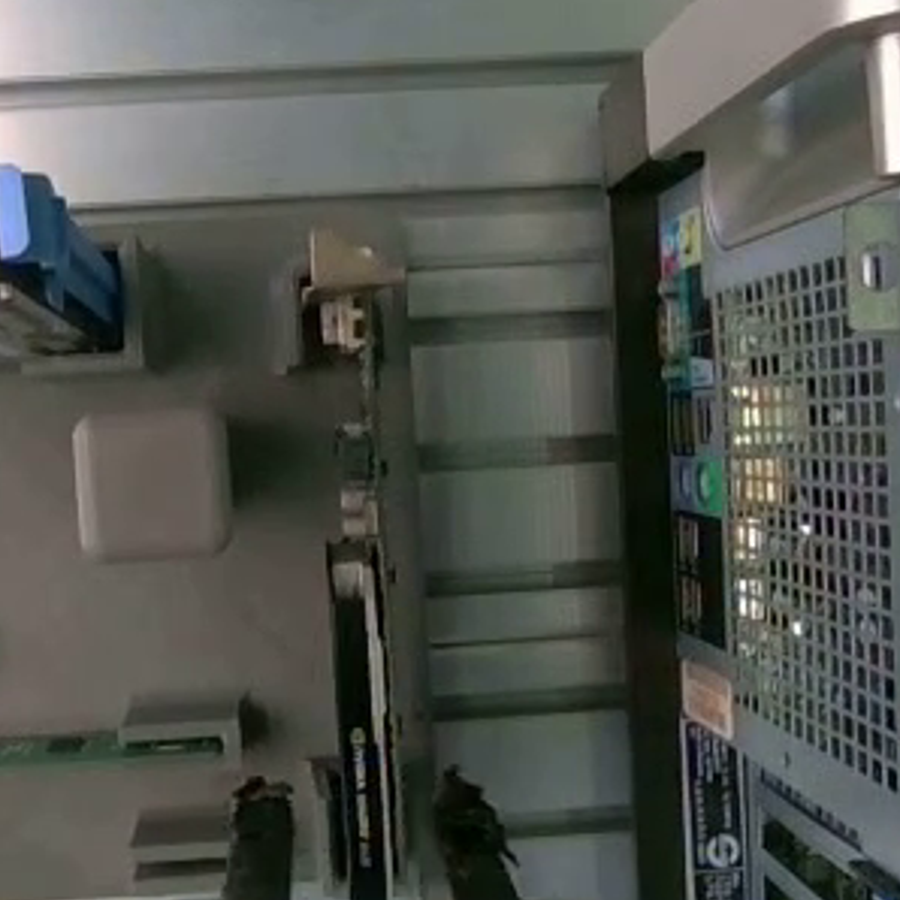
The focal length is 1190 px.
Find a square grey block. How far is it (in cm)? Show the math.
Position in the image: (152, 469)
Edges: (75, 490), (226, 481)
Apparent span = sqrt((226 - 75)^2 + (490 - 481)^2) = 151 px
Actual span: about 2.9 cm
Depth = focal length * actual span / apparent span = 1190 * 2.9 / 151 = 22.9 cm
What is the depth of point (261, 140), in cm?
37.0
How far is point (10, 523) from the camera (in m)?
0.36
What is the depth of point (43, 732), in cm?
36.8
